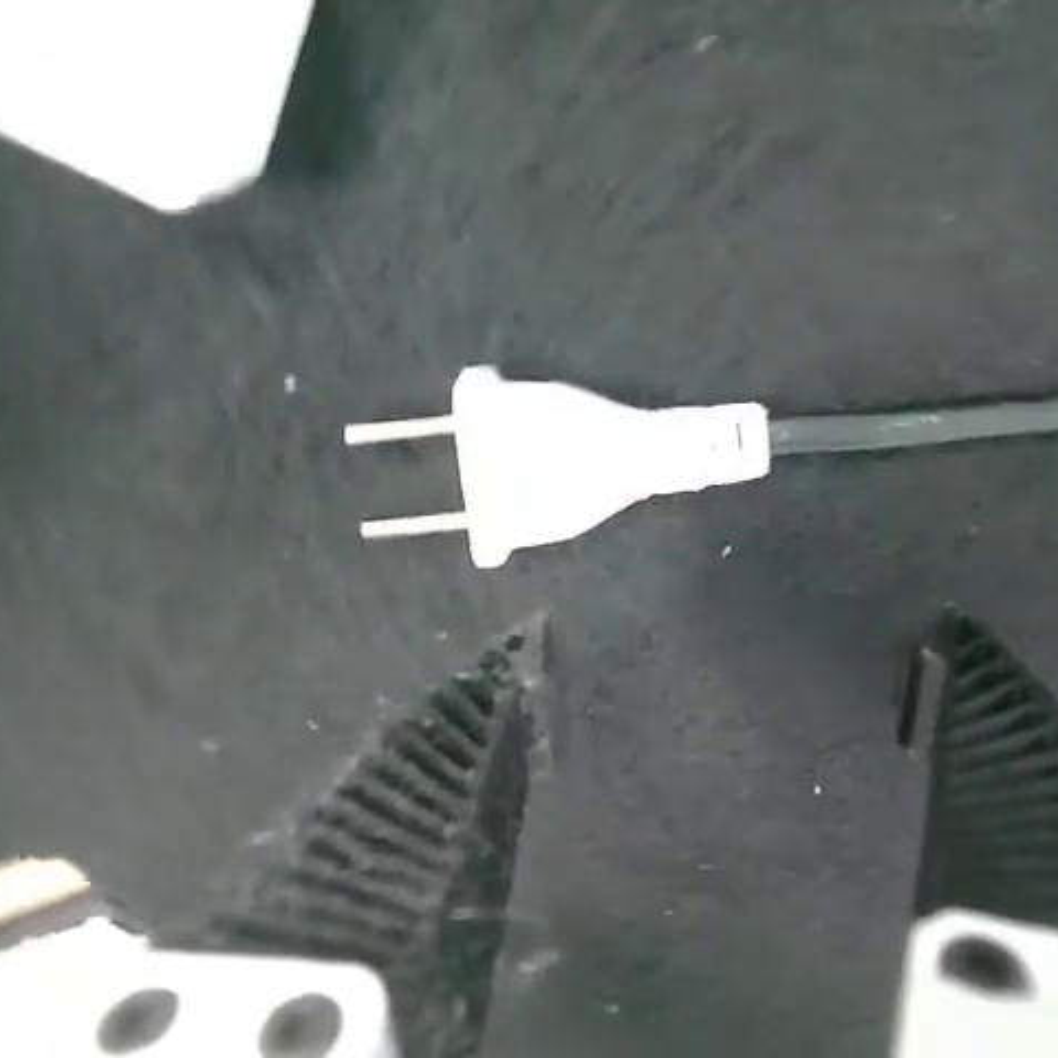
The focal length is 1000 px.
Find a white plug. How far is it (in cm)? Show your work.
Pixel: (558, 457)
Edges: (533, 381), (583, 529)
Span in the image = √((583 - 533)² + (529 - 381)²) = 156 px
True span ≈ 2.2 cm
Depth = focal length × true span / span in the image = 1000 × 2.2 / 156 = 14.1 cm
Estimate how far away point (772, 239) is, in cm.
12.4
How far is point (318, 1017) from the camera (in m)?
0.074
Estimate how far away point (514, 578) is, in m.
0.146
